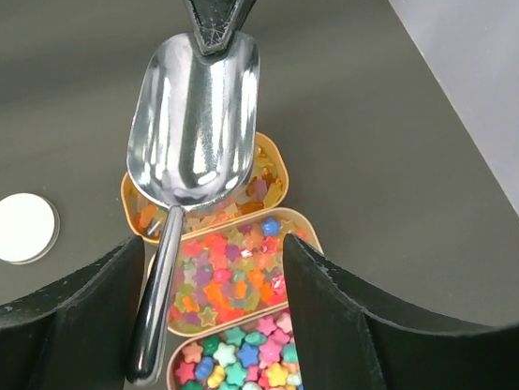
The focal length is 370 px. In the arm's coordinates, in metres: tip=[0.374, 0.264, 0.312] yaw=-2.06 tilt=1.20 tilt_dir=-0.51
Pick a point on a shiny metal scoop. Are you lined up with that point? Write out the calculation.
Shiny metal scoop: at (190, 148)
Spot straight below the gripper: (199, 292)
Gap right in the image ≈ -0.011 m
Gap up in the image ≈ 0.044 m
Image right, in the arm's axes = (cos(yaw), sin(yaw)) = (cos(-2.06), sin(-2.06)) = (-0.470, -0.883)
Image up, in the arm's axes = (-sin(yaw), cos(yaw)) = (0.883, -0.470)
Move = gap right × image right + gap up × image up = -0.011 × (-0.470, -0.883) + 0.044 × (0.883, -0.470) = (0.044, -0.011) m
Target = tip + move = (0.374, 0.264) + (0.044, -0.011) = (0.418, 0.253) m
Distance to move = √(0.044² + (-0.011)²) = 0.045 m
Lined up (within 0.02 m)? 0.045 ≥ 0.02, so no
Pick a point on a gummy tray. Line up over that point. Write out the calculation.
Gummy tray: at (270, 172)
Spot straight below the gripper: (199, 292)
Gap right in the image ≈ 0.083 m
Gap up in the image ≈ 0.140 m
Image right, in the arm's axes = (cos(yaw), sin(yaw)) = (cos(-2.06), sin(-2.06)) = (-0.470, -0.883)
Image up, in the arm's axes = (-sin(yaw), cos(yaw)) = (0.883, -0.470)
Move = gap right × image right + gap up × image up = 0.083 × (-0.470, -0.883) + 0.140 × (0.883, -0.470) = (0.085, -0.139) m
Target = tip + move = (0.374, 0.264) + (0.085, -0.139) = (0.459, 0.125) m
Distance to move = √(0.085² + (-0.139)²) = 0.163 m
Already lined up (within 0.02 m)? 0.163 ≥ 0.02, so no
